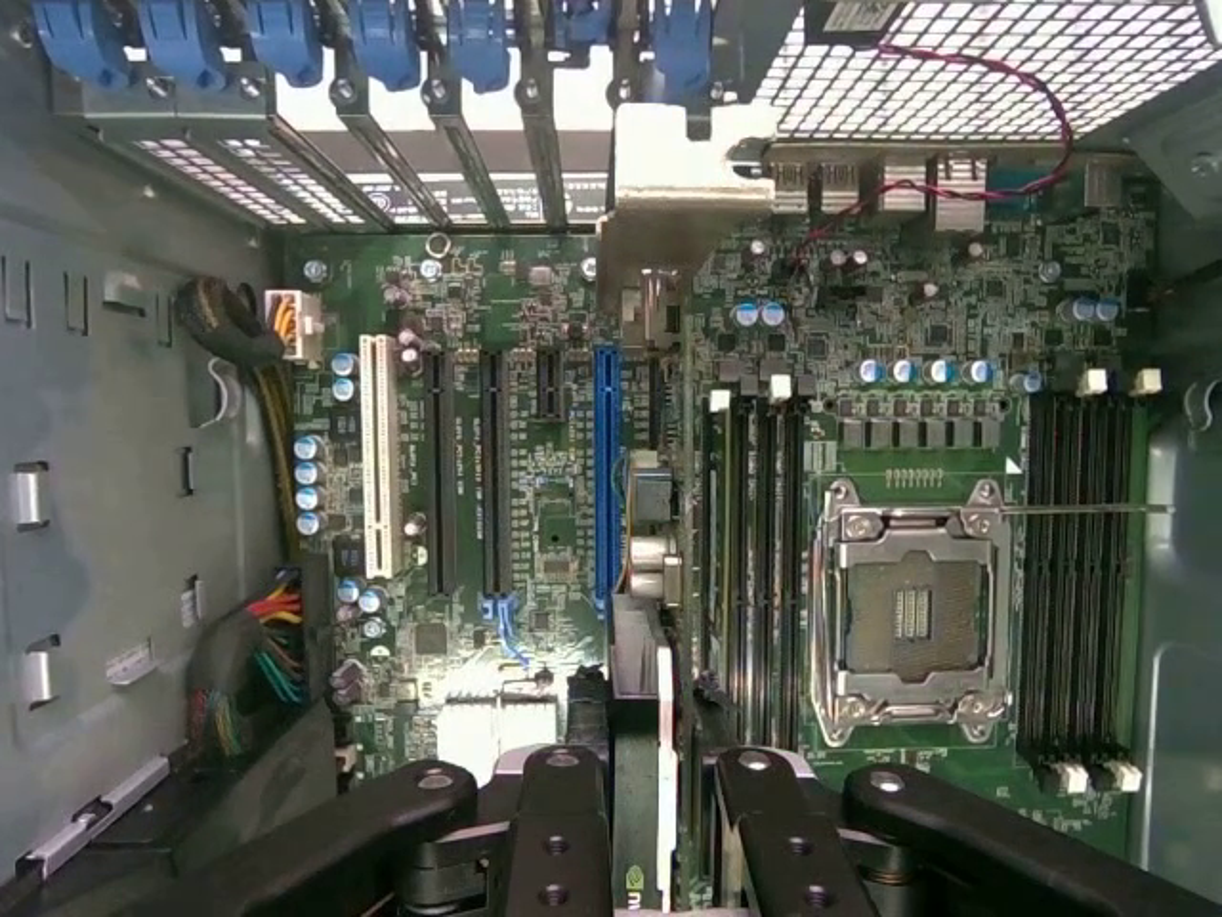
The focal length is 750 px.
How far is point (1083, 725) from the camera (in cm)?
28.9
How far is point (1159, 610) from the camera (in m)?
0.281
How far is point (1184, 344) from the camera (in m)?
0.266
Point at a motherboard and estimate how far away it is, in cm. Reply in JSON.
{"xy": [888, 415], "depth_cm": 28.0}
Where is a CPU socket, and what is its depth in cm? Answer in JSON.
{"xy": [909, 581], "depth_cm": 28.2}
